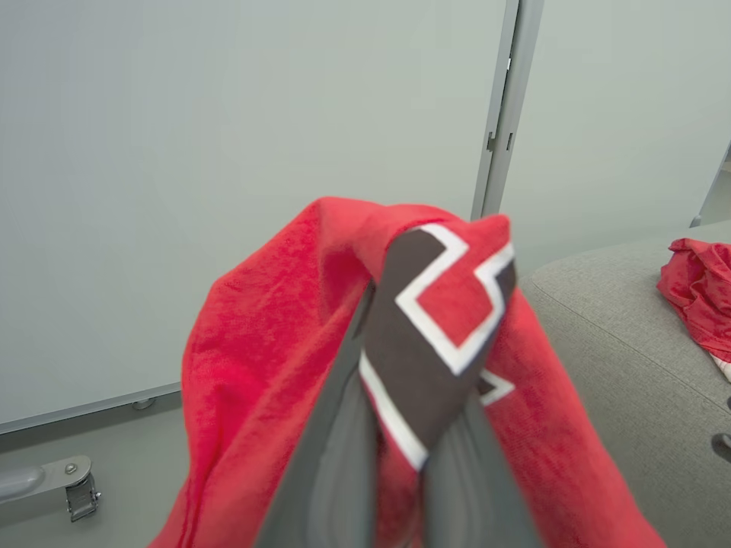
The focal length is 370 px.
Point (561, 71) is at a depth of 26.1 inches.
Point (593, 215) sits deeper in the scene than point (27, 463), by 13.1 inches.
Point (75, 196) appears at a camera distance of 18.1 inches.
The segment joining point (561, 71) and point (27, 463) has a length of 43.5 inches.
